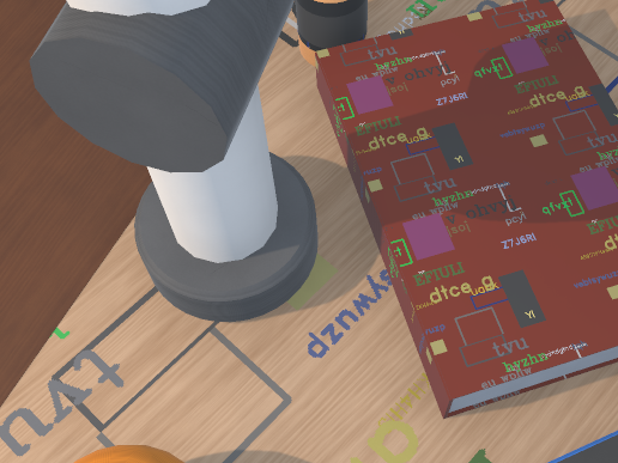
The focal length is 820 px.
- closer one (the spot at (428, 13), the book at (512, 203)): The book at (512, 203)
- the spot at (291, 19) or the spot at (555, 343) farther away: The spot at (291, 19)
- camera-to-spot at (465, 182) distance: 17.4 inches
